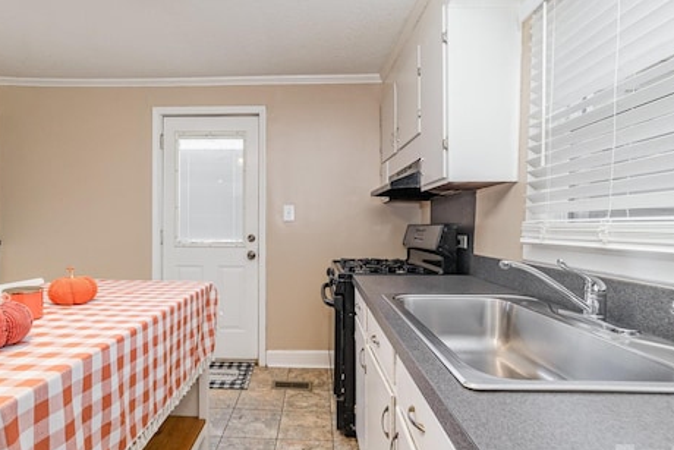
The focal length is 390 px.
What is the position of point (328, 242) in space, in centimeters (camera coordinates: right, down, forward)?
(-9, 15, 330)

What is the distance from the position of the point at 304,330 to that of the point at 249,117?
1.85m

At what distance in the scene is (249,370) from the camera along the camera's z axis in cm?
316

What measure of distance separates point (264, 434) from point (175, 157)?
228 centimetres

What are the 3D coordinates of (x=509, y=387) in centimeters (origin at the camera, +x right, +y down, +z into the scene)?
(30, 29, 74)

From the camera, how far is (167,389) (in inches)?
51.6

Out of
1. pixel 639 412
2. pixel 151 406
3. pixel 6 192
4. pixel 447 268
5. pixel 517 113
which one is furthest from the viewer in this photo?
pixel 6 192

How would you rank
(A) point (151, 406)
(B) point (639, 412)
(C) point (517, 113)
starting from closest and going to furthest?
(B) point (639, 412)
(A) point (151, 406)
(C) point (517, 113)

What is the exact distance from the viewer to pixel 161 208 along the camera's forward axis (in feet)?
10.7

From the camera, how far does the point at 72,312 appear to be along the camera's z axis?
1232 millimetres

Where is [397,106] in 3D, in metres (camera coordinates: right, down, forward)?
(0.39, -0.79, 2.67)

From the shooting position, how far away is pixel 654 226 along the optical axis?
3.68 ft

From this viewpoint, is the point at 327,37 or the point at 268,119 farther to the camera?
the point at 268,119

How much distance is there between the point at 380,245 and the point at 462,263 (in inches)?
42.0

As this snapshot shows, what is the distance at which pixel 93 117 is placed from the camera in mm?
3178

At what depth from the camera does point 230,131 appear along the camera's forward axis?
129 inches

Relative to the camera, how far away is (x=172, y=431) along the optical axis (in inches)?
68.5

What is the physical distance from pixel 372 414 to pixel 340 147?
7.31 ft

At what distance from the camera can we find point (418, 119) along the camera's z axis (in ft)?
7.16

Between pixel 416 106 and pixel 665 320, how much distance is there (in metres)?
1.49

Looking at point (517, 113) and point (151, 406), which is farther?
point (517, 113)

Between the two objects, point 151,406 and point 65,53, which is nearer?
point 151,406

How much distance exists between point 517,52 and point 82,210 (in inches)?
133
